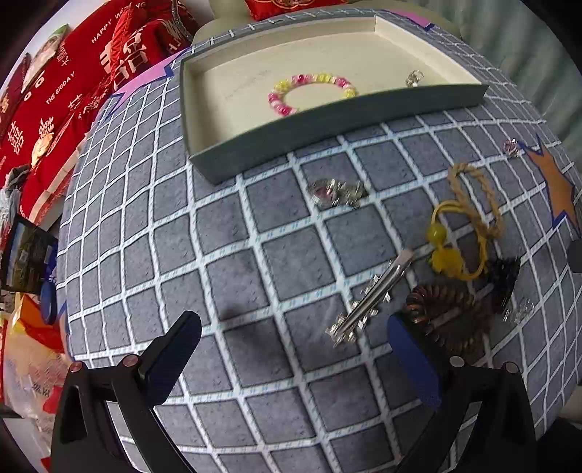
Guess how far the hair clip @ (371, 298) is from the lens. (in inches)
4.5 in
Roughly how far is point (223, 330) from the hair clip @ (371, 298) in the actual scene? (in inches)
3.4 in
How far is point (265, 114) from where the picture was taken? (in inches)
6.3 in
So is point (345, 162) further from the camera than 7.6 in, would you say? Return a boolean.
false
